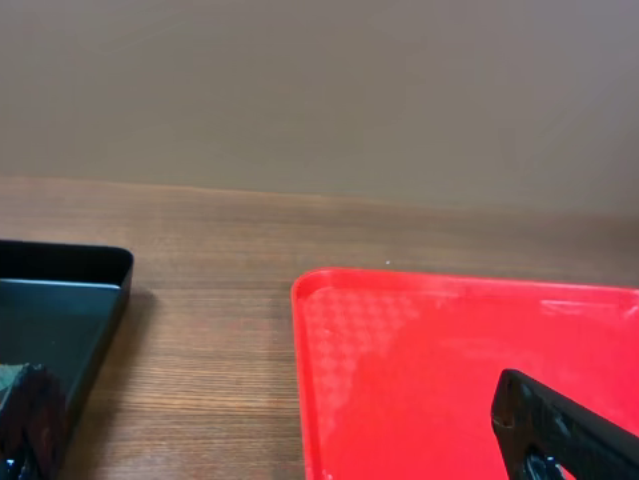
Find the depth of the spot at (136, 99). Maybe 0.533 meters.
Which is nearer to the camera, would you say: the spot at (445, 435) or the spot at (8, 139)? The spot at (445, 435), by the look of it.
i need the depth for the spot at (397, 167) That's 0.632 meters.
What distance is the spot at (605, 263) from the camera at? Looks like 0.566 meters.
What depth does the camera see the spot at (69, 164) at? Around 0.562 meters.
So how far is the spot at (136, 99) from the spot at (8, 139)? About 0.183 meters apart.
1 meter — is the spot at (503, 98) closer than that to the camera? yes
